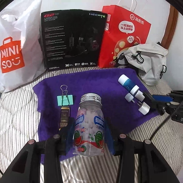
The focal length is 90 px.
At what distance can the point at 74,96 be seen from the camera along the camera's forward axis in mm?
247

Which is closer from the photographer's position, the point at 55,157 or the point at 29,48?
the point at 55,157

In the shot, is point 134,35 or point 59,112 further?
point 134,35

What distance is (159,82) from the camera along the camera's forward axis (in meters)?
0.330

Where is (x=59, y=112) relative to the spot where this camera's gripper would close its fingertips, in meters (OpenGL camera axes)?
(-0.079, -0.010, -0.078)

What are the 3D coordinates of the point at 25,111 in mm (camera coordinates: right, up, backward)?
(-194, -54, -195)

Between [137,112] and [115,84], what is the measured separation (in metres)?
0.125

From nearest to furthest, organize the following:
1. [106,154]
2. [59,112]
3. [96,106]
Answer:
[96,106] → [106,154] → [59,112]

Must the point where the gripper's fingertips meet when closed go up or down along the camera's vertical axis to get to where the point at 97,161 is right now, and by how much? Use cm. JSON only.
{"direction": "down", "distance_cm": 11.0}

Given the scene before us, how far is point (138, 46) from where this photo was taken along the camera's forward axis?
260 millimetres

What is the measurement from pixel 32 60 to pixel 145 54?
15.73 inches

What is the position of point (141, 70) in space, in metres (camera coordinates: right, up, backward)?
(0.223, 0.098, -0.333)

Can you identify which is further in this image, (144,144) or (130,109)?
(130,109)

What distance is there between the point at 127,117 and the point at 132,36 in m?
0.304

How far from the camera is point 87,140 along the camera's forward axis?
0.078 m

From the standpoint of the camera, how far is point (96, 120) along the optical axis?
0.093 m

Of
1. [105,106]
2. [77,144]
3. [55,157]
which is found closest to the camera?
[55,157]

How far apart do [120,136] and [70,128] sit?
54 millimetres

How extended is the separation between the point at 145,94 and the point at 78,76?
0.199 meters

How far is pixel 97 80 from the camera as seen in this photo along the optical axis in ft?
0.970

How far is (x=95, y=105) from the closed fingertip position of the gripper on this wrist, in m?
0.034

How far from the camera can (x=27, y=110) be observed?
198 millimetres

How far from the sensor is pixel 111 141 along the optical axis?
73 mm

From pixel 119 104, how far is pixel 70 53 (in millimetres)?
239

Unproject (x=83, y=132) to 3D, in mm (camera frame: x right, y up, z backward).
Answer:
(-8, -43, -84)

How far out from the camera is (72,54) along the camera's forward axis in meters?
0.292

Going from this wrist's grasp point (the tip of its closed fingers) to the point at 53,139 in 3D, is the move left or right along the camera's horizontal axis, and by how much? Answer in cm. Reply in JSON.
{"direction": "left", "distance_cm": 3.2}
